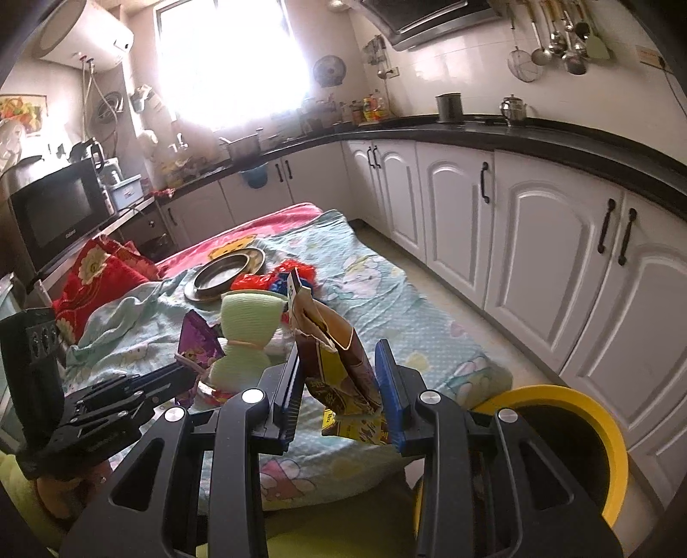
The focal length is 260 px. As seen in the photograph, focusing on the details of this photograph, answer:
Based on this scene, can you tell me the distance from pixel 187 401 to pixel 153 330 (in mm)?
353

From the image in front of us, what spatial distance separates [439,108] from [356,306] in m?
1.18

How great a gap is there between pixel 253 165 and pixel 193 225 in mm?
547

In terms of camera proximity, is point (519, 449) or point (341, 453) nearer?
point (519, 449)

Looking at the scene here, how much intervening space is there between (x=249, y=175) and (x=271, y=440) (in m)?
1.59

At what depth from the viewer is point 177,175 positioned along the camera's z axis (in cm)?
155.9

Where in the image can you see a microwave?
(56, 210)

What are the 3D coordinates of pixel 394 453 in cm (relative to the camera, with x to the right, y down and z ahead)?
(5.1, 16.4, 21.2)

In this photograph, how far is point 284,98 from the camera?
1.74 metres

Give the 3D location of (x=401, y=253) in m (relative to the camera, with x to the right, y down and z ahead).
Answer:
(0.351, -0.168, 1.523)

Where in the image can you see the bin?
(601,429)

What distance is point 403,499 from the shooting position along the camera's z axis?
236 millimetres

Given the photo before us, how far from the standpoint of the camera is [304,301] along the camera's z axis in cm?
9.7

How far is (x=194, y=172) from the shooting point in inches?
64.68

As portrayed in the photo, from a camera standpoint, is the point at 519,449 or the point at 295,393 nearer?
the point at 519,449

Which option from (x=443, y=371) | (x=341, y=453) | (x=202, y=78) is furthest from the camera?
(x=202, y=78)

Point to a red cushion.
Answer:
(95, 279)

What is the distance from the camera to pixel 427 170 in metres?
0.91

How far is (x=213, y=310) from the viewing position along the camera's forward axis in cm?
44.2

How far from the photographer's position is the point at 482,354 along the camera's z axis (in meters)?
0.27
